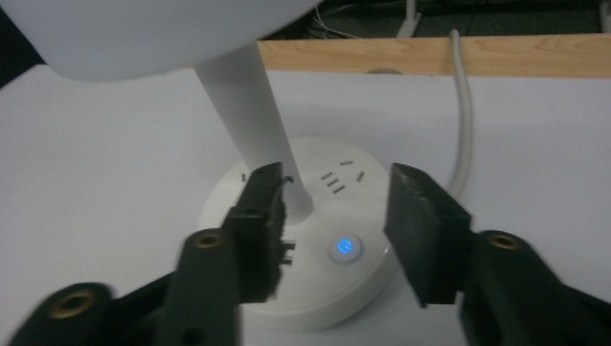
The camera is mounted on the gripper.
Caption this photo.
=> A dark gripper reaches toward the round white base of a lamp-like device on a white table.
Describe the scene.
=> A white device with a round base and a slanted post stands on a white tabletop, with a lit blue button on its base. Two dark gripper fingers are in the foreground, and a pale cable runs over the wooden edge at the back of the table.
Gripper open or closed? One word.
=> Open
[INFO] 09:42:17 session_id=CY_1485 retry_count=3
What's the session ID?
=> CY_1485
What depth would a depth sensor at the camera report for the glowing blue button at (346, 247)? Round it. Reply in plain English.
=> Close to 15 cm.
